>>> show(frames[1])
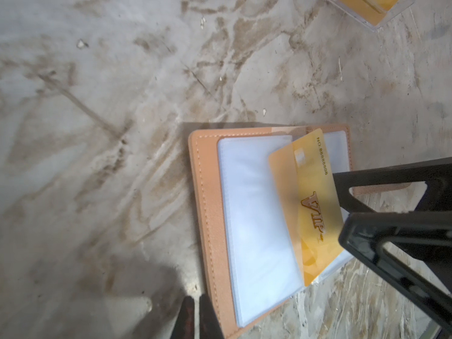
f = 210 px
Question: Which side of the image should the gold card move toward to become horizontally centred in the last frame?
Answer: Left

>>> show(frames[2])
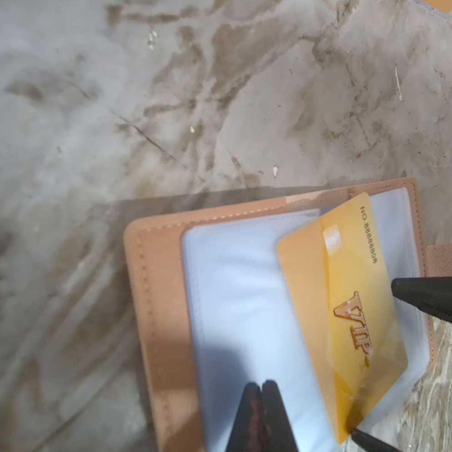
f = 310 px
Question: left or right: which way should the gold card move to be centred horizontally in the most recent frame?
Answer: Left

